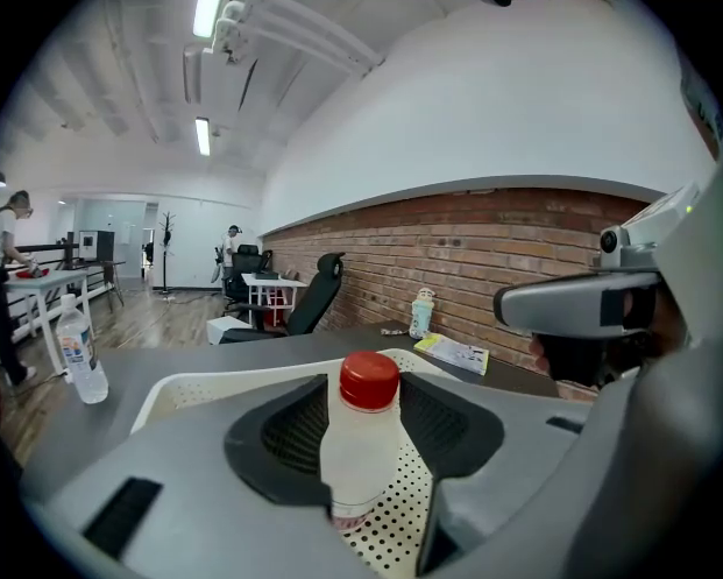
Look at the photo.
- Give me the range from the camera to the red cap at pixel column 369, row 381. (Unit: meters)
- 0.086m
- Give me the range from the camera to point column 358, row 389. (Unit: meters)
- 0.086m
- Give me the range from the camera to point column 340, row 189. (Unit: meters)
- 1.169m
